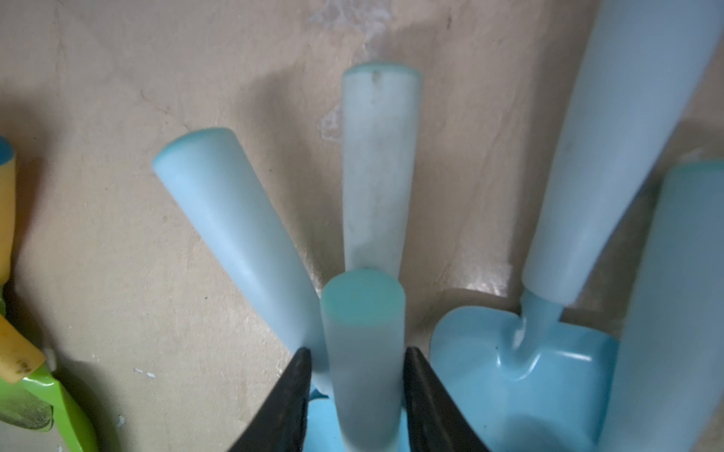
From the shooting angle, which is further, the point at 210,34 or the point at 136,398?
the point at 136,398

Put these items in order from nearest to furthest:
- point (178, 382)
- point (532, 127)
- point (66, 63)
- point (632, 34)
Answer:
point (632, 34) < point (532, 127) < point (66, 63) < point (178, 382)

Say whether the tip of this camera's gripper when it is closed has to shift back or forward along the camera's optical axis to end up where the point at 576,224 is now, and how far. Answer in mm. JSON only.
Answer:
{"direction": "back", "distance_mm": 18}

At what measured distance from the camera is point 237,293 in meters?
0.134

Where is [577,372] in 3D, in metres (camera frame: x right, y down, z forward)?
(0.082, 0.052, 0.095)

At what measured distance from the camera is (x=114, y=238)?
0.143m

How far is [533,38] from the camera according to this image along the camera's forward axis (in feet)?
0.285

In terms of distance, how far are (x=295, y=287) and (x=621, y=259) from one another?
121 millimetres

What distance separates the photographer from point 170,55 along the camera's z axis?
0.115 meters

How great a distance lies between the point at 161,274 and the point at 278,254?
97mm

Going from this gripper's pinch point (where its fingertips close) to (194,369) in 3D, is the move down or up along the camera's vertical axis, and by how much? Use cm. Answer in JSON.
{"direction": "down", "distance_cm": 3.1}

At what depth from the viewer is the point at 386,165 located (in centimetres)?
7.8

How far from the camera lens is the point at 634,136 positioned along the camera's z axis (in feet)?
0.218

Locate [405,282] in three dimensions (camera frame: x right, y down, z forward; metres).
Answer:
(0.021, 0.024, 0.114)

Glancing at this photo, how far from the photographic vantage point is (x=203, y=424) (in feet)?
0.525

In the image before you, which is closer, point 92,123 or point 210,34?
point 210,34

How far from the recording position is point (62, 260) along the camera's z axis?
0.154 m

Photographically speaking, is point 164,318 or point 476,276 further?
point 164,318

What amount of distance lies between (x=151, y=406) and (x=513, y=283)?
22.7cm

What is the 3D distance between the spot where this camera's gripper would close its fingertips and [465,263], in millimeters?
58

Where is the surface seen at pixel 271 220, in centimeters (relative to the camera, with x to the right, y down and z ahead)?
(-3.1, -0.1, 9.1)

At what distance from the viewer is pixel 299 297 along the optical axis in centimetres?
9.6

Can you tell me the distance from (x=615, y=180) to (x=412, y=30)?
0.259 ft

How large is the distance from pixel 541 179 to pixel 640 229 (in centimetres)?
3.8

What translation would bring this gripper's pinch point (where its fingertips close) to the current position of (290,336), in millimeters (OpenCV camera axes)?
(-26, -10, 2)

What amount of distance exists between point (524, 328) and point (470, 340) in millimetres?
20

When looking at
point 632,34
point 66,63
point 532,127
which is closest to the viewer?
point 632,34
